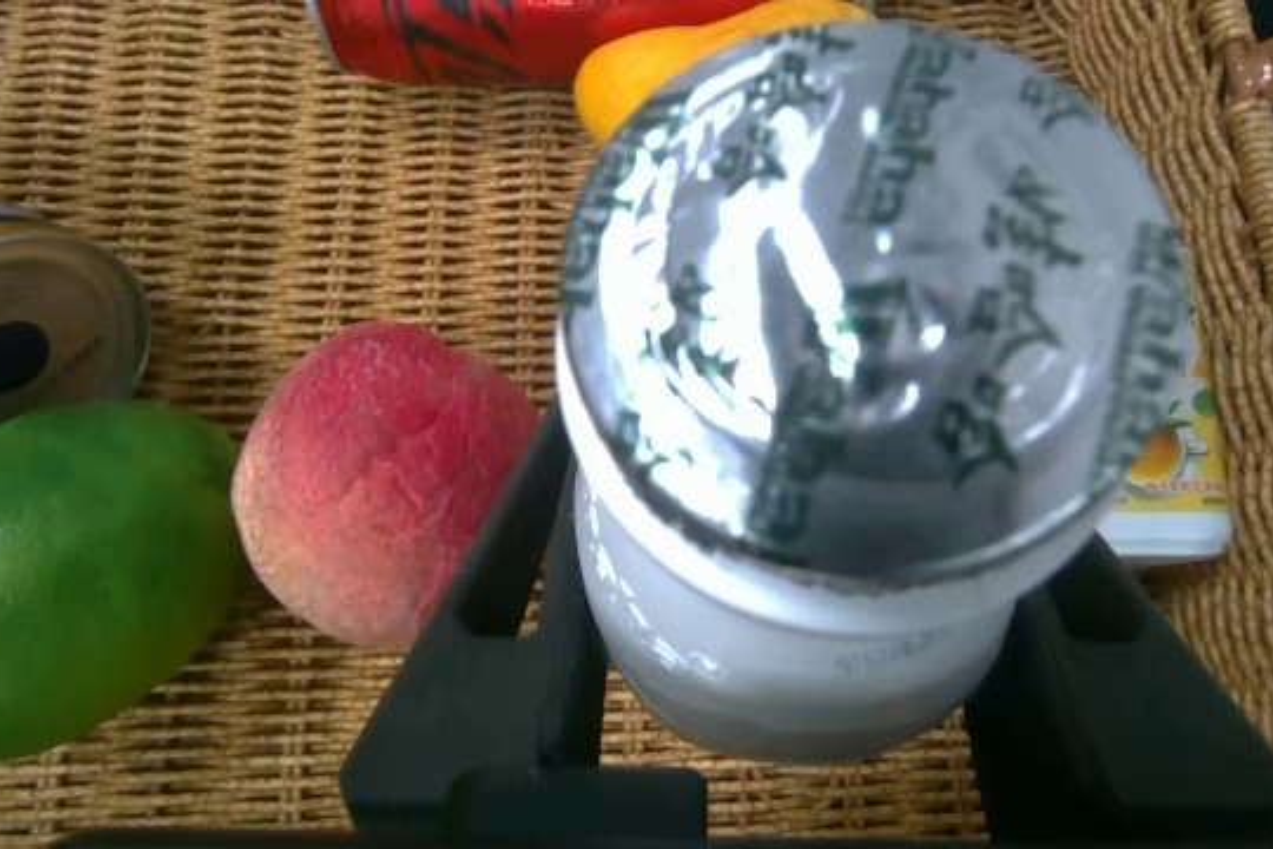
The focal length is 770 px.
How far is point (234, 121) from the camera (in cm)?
23.5
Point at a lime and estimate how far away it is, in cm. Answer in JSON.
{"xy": [81, 567], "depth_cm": 14.3}
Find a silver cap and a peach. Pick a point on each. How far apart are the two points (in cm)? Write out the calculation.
Silver cap: at (859, 354), depth ≈ 6.0 cm
Peach: at (378, 482), depth ≈ 13.8 cm
Offset across the image ≈ 7.3 cm
Depth offset = 13.8 − 6.0 = 7.8 cm
Distance = √(offset across the image² + depth offset²) = √(7.3² + 7.8²) = 10.7 cm
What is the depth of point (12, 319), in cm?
17.3
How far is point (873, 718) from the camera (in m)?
0.09
